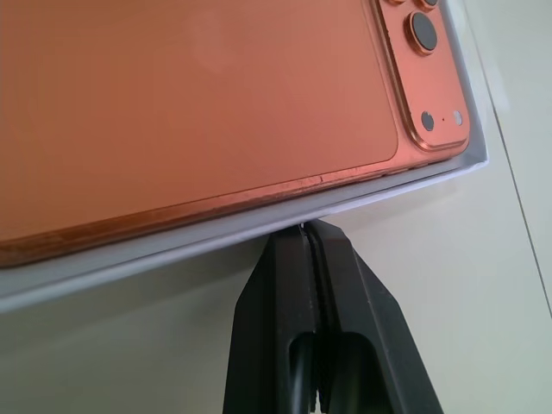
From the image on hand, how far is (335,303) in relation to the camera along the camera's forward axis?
61mm

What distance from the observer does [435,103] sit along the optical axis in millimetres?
117

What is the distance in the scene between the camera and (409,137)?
109mm

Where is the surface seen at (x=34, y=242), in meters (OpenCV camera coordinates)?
(-0.042, 0.006, 0.059)

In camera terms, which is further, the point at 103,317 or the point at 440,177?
the point at 440,177

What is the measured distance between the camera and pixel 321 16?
0.098m

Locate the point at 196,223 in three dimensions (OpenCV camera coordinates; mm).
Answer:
(-16, 4, 72)

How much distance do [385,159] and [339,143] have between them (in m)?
0.018

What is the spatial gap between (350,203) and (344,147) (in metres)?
0.016

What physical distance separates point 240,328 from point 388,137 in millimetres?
74

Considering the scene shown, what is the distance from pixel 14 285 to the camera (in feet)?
0.199

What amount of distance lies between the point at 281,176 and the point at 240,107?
19 millimetres

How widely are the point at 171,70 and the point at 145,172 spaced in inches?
0.95

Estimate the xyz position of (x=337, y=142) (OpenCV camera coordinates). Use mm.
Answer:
(18, -17, 93)

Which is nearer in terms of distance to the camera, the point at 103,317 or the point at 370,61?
the point at 103,317

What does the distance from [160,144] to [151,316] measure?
0.134 feet

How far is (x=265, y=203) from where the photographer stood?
79 millimetres

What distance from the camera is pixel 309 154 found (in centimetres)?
8.7

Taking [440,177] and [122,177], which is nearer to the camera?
[122,177]

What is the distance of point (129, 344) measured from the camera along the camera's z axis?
0.257 feet

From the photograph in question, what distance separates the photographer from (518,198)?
210 millimetres
